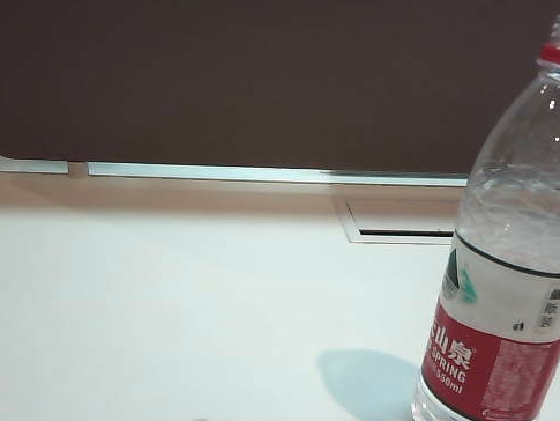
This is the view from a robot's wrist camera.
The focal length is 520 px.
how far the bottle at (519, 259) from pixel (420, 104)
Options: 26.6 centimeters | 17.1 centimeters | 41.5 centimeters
41.5 centimeters
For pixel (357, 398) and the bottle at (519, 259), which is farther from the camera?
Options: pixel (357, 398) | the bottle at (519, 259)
pixel (357, 398)
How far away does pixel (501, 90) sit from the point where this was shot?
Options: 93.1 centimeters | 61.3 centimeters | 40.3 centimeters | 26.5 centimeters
61.3 centimeters
